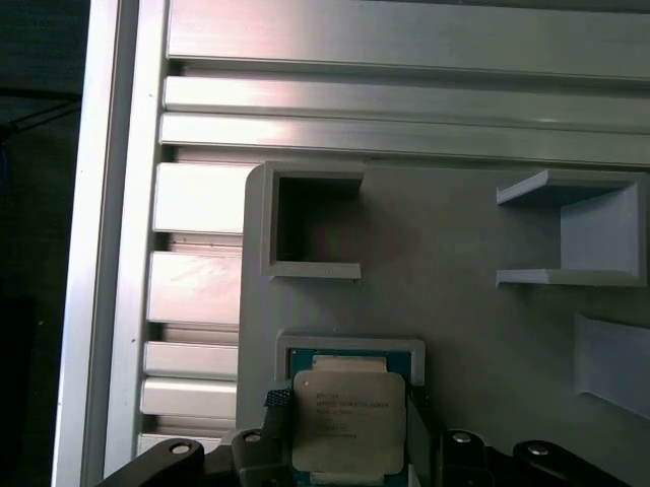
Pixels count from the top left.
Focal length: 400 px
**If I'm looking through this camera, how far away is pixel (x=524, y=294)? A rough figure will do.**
About 169 millimeters

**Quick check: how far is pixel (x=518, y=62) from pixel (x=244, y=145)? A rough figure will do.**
About 130 millimeters

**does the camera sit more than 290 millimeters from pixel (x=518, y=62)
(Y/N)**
N

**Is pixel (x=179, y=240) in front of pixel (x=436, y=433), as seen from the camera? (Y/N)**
N

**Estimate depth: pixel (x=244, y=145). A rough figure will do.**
About 181 millimeters

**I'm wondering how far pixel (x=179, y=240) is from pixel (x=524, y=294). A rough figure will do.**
About 152 millimeters

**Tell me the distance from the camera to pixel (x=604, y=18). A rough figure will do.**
About 181 millimeters

